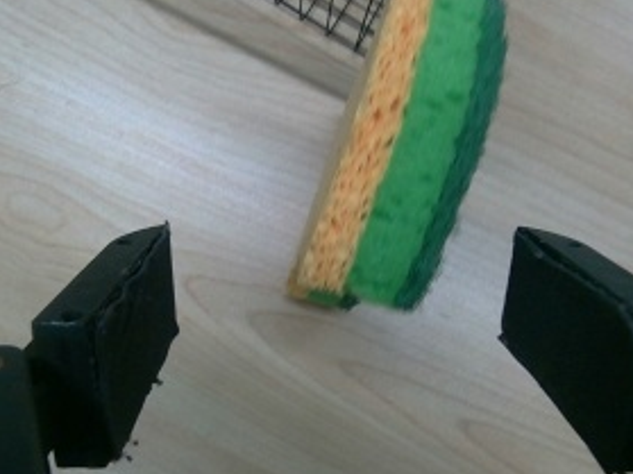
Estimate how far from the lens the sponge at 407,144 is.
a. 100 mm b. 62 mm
a. 100 mm
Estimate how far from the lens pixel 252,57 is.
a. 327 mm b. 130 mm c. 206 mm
c. 206 mm
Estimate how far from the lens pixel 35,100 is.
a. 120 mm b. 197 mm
b. 197 mm
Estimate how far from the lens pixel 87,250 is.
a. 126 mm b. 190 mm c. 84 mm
b. 190 mm
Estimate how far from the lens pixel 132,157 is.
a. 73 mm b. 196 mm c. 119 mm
b. 196 mm
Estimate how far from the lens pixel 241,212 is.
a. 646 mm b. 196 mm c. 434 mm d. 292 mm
b. 196 mm
